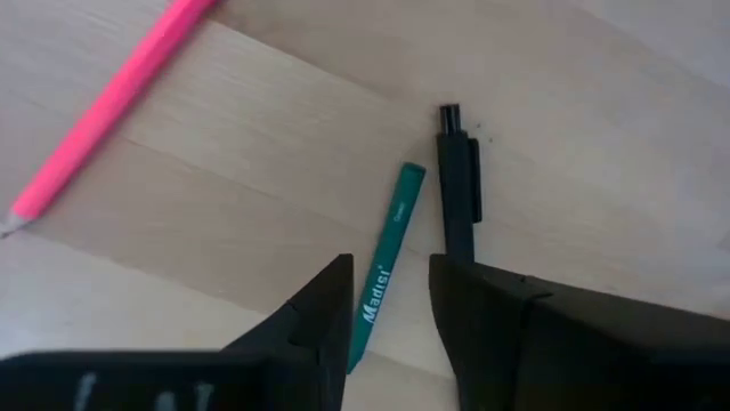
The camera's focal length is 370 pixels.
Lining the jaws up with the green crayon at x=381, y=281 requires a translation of 3 millimetres left and 21 millimetres down.
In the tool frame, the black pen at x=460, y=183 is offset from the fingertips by 24 millimetres right, 17 millimetres up and 30 millimetres forward.
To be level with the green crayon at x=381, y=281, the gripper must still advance 27 millimetres.
